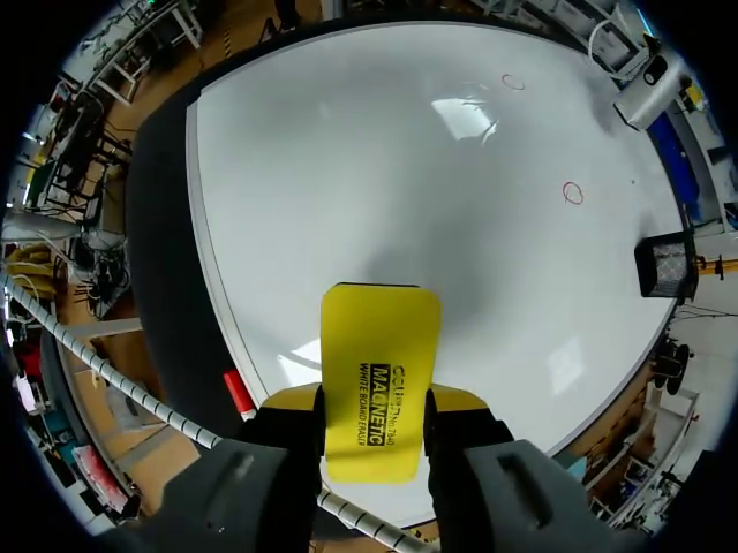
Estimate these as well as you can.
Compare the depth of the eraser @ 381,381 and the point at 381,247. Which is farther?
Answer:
Probably the point at 381,247.
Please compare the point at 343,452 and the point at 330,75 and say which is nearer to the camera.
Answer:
The point at 343,452 is in front.
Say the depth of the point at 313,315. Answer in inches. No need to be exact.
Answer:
It's about 7in away.
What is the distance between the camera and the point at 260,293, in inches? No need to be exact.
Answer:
7in from the camera.
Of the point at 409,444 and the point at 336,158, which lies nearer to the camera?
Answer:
The point at 409,444, I think.
